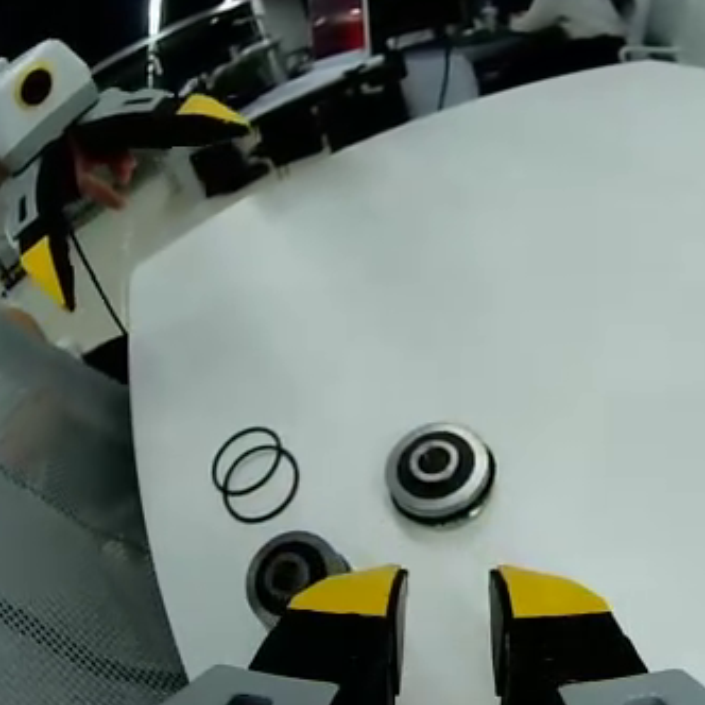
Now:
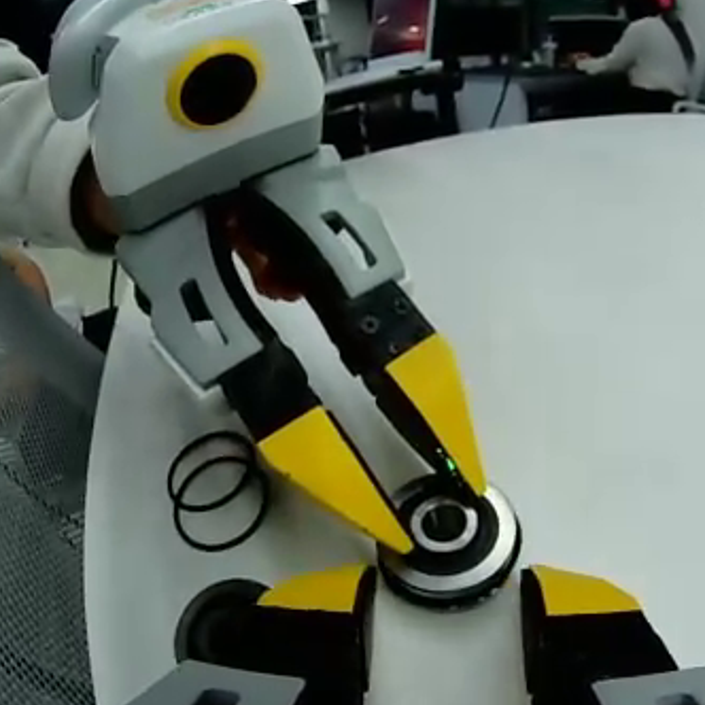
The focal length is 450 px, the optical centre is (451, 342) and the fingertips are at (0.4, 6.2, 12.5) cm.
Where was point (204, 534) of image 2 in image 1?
[250, 509]
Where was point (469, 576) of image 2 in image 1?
[455, 496]
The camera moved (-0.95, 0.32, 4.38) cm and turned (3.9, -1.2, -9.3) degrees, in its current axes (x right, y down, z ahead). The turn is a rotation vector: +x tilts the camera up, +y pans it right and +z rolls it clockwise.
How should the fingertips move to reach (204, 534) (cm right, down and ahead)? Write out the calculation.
Same point in image 1: (250, 509)
Lens distortion: too large to triangulate
Estimated depth ≈ 14.2 cm
Right of the camera ≈ -9.4 cm
Down from the camera ≈ 7.3 cm
Offset = (right, down, depth) - fingertips = (-9.4, 7.3, 14.2) - (0.4, 6.2, 12.5) = (-9.8, 1.1, 1.7) cm
Between the fingers? no
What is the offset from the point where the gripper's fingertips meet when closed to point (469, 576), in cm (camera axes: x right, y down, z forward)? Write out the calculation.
Same point in image 1: (455, 496)
Lens distortion: too large to triangulate
Estimated depth ≈ 11.0 cm
Right of the camera ≈ 0.5 cm
Down from the camera ≈ 6.4 cm
Offset = (right, down, depth) - fingertips = (0.5, 6.4, 11.0) - (0.4, 6.2, 12.5) = (0.1, 0.2, -1.5) cm
Between the fingers? yes
